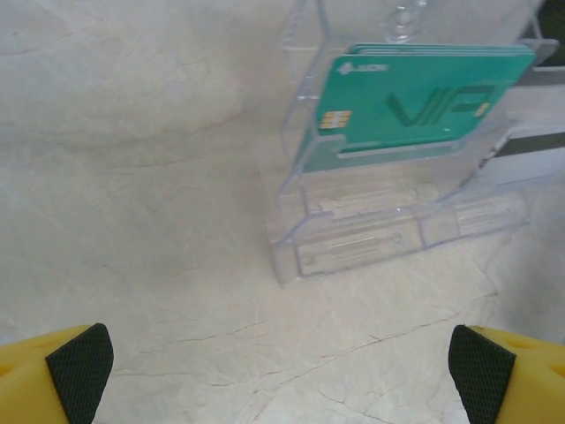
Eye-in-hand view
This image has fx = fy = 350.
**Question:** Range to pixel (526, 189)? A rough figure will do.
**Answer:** 259 millimeters

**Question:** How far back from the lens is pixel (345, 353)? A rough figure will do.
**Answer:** 191 millimeters

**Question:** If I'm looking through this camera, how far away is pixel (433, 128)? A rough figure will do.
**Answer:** 157 millimeters

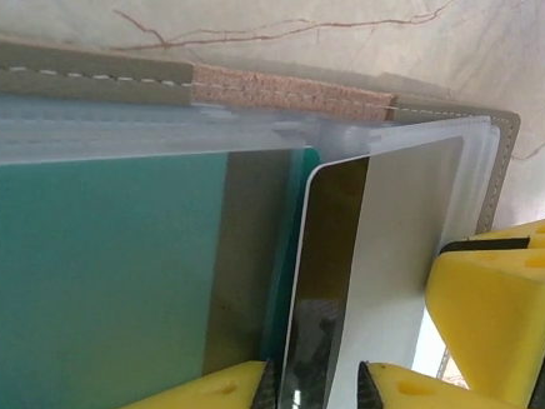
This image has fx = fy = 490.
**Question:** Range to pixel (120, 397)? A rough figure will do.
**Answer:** 74 millimeters

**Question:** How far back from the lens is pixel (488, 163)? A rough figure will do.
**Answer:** 130 millimeters

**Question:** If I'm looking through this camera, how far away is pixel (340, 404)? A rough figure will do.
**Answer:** 117 millimeters

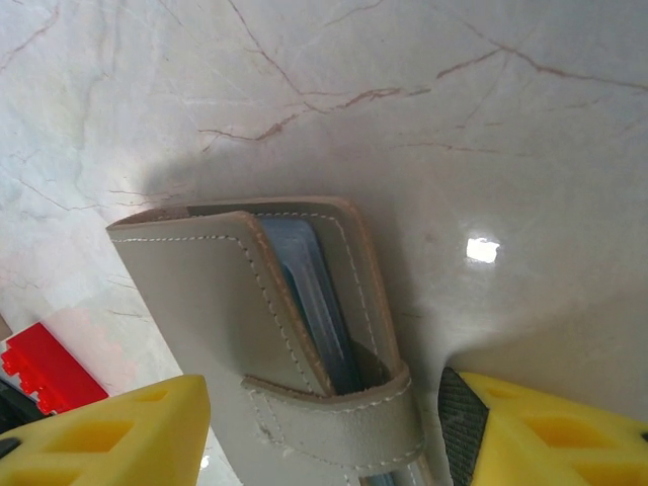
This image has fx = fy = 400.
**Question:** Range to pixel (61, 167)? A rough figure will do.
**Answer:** 141 millimeters

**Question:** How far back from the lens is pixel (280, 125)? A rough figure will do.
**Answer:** 85 millimeters

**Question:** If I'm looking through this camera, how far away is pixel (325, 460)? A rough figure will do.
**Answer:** 91 millimeters

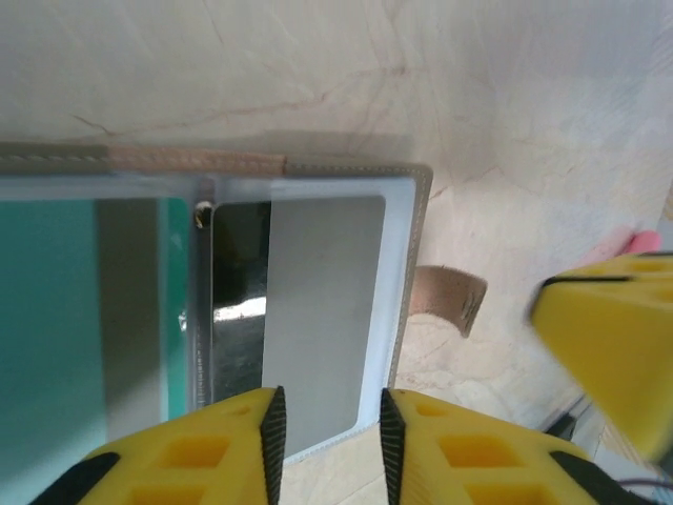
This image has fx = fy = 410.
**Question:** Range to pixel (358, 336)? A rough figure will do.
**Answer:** 151 millimeters

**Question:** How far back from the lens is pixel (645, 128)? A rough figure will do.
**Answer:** 340 millimeters

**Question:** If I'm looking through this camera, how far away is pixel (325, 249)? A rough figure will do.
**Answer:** 126 millimeters

